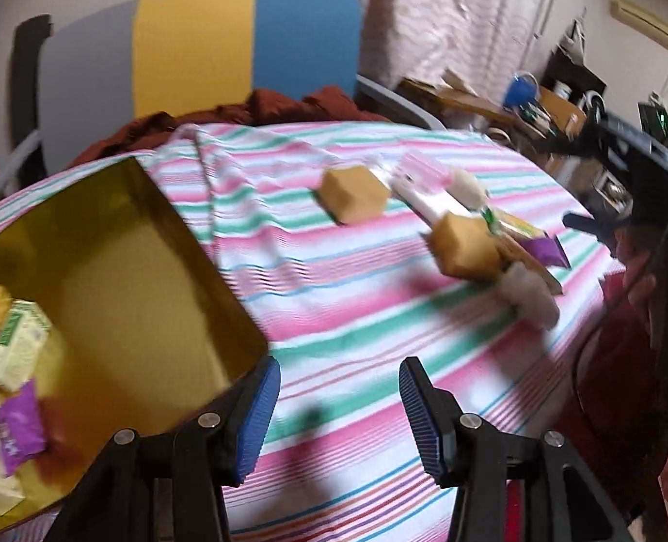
How far off is the striped tablecloth located at column 346, row 294 from whoever took this picture (inches)? Digits only.
Answer: 9.2
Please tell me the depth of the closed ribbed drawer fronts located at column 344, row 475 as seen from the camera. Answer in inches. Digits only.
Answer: Closed ribbed drawer fronts not visible
